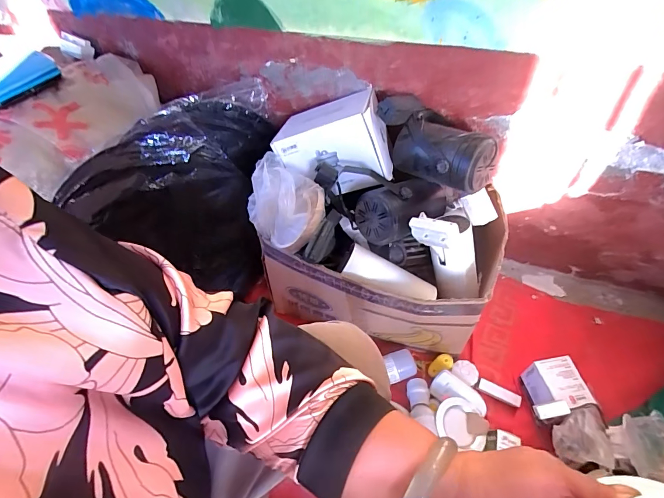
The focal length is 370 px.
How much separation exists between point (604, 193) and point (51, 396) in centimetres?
86.7

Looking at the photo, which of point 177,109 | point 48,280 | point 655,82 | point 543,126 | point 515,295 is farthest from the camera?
point 515,295

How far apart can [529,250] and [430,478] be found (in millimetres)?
795

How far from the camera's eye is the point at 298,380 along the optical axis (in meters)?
0.277

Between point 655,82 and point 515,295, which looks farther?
point 515,295

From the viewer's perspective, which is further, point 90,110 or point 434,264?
point 90,110

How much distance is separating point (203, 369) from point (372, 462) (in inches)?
5.15

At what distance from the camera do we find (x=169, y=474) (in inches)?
9.57

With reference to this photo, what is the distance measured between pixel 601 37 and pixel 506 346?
0.599 meters

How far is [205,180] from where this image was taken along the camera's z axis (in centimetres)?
79.4

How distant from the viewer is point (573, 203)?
74.9cm

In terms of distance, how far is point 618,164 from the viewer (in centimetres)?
65.8

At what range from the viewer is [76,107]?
0.804 meters

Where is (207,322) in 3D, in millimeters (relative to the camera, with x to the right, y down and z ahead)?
(-89, 53, 262)

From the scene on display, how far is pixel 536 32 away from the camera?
0.544 m

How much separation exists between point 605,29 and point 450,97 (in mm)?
228

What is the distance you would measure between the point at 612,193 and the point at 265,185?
2.148 ft

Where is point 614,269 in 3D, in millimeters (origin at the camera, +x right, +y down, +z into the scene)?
(650, 47, 850)

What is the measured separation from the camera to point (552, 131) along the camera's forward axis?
65.5 centimetres

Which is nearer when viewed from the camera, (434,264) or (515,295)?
(434,264)

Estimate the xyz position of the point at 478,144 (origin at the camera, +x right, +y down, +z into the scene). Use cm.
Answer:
(23.9, -17.0, 60.0)

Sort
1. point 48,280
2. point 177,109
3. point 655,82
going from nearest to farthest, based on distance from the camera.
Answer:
point 48,280
point 655,82
point 177,109

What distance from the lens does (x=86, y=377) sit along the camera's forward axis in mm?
174
